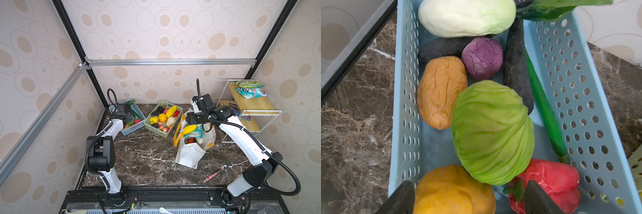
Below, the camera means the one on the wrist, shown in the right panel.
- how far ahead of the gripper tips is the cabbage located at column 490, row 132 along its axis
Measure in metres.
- Around 0.046m to go.
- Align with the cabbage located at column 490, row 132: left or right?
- I'm going with right.
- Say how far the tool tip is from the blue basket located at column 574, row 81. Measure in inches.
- 6.9in from the fingertips.
